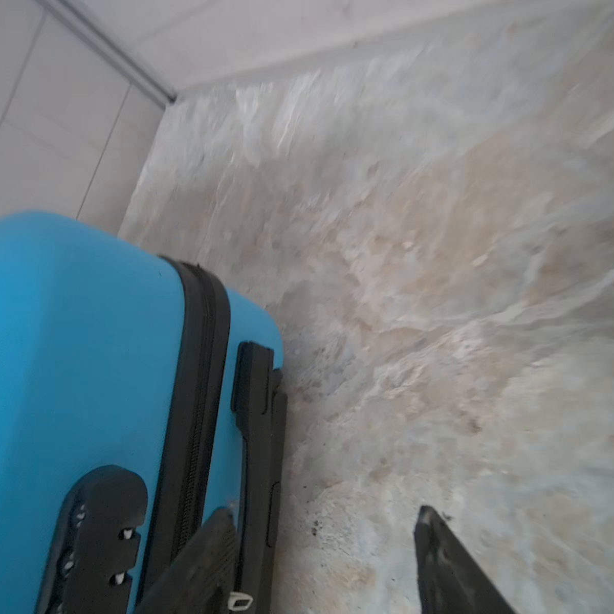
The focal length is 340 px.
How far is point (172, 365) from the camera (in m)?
0.20
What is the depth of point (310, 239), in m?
0.33
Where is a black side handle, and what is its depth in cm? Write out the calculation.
Position in the image: (97, 531)
Endpoints: (54, 534), (137, 553)
Apparent size = √((137 - 54)² + (553 - 534)²) = 85 px
Physical size ≈ 3.5 cm
Distance = focal length · physical size / apparent size = 340 · 3.5 / 85 = 14.0 cm
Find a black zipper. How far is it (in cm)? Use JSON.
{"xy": [196, 403], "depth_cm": 20.3}
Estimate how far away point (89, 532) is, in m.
0.14
